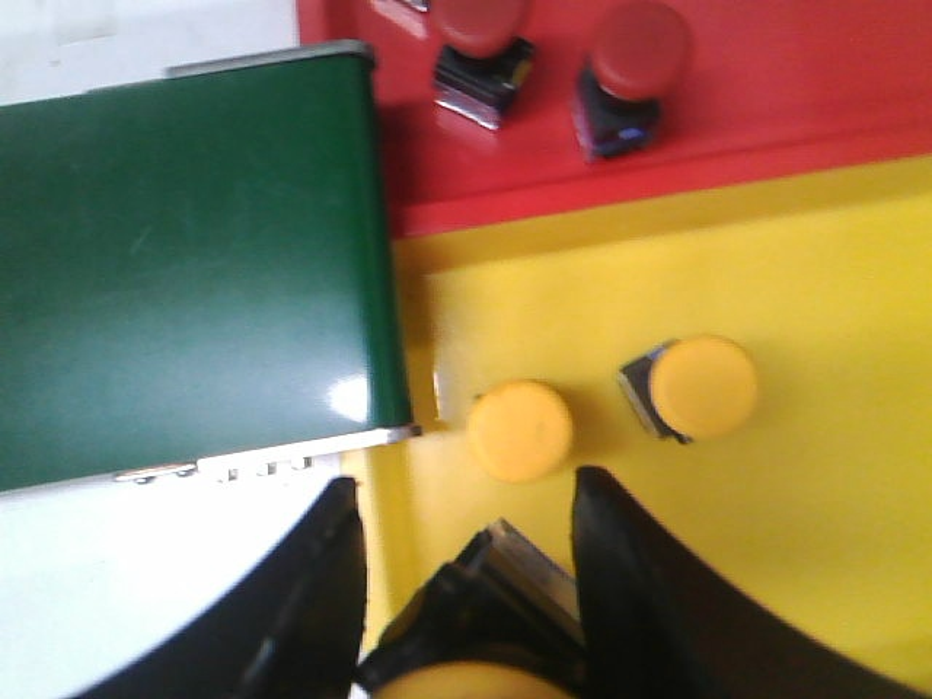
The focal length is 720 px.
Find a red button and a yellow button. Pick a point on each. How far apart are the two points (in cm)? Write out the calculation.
Red button: pixel (642, 50), depth ~ 26.8 cm
Yellow button: pixel (704, 379), depth ~ 25.6 cm
Offset across the image ~ 12.3 cm
Depth offset = 26.8 - 25.6 = 1.2 cm
Straight-line distance = sqrt(offset across the image**2 + depth offset**2) = sqrt(12.3**2 + 1.2**2) = 12.4 cm
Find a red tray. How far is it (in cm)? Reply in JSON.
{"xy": [797, 86], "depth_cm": 34.3}
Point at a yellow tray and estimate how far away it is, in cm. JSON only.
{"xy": [807, 506], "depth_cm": 32.4}
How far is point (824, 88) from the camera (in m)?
0.34
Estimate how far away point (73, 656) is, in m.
0.33
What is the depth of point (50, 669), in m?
0.33
